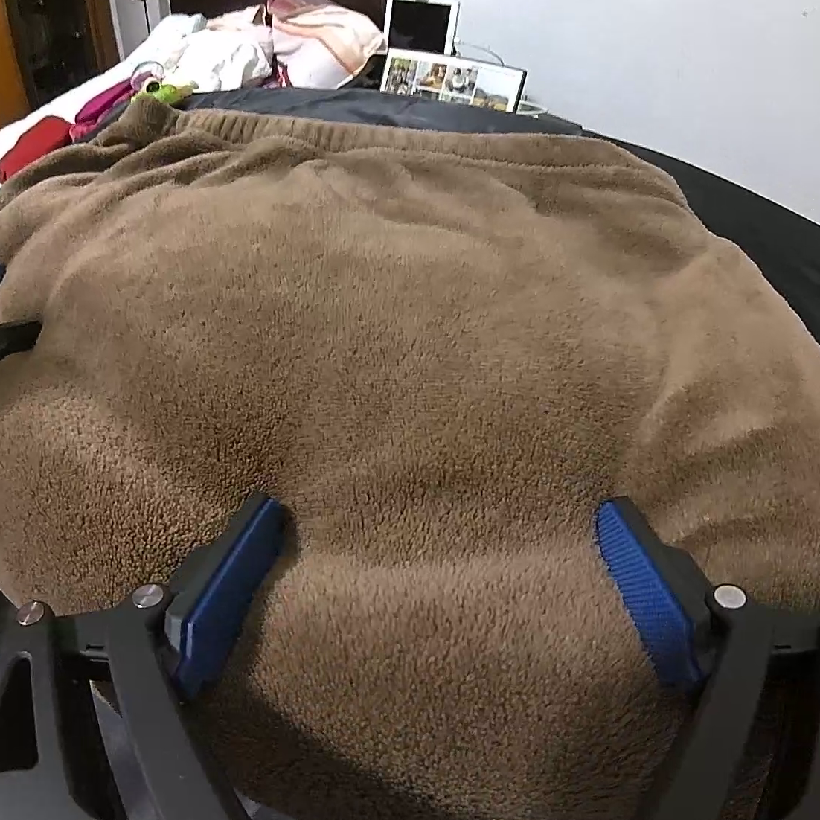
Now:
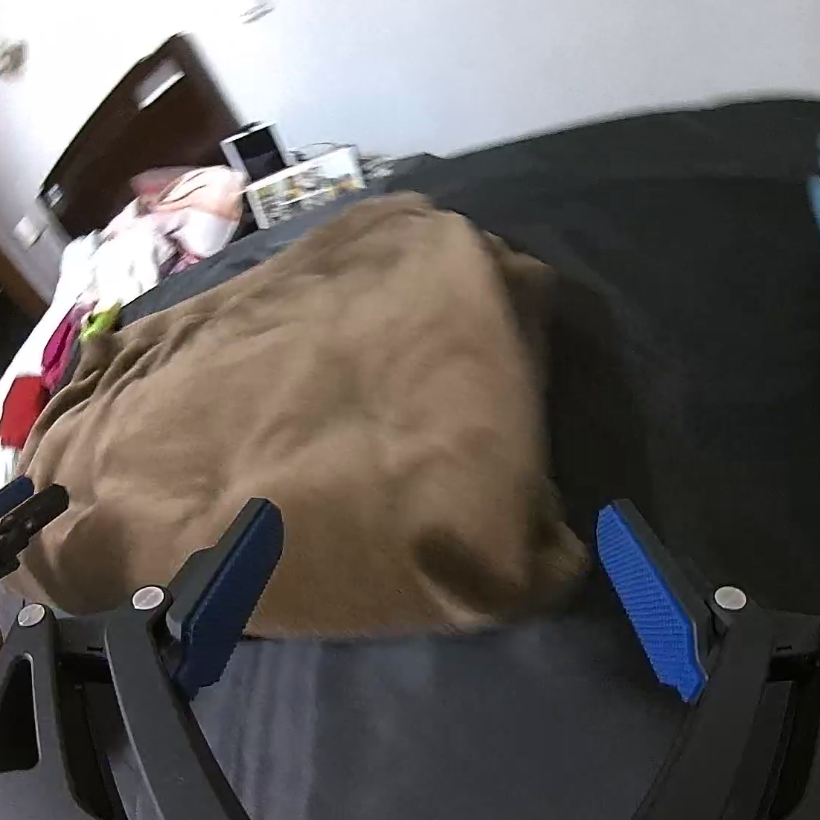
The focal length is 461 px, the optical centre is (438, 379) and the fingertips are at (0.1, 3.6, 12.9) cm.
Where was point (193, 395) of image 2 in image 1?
[257, 264]
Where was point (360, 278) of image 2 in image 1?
[592, 242]
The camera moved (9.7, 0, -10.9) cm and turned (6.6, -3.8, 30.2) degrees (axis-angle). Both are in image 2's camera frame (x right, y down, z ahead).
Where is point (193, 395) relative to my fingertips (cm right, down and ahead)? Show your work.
Match in image 1: (257, 264)
Lens distortion: too large to triangulate
Depth ~ 26.8 cm
Right of the camera ~ -15.9 cm
Down from the camera ~ 1.1 cm
Offset = (right, down, depth) - fingertips = (-15.9, 1.1, 26.8) - (0.1, 3.6, 12.9) = (-16.0, -2.5, 13.9) cm
If I closed now, would that point be between the fingertips? no
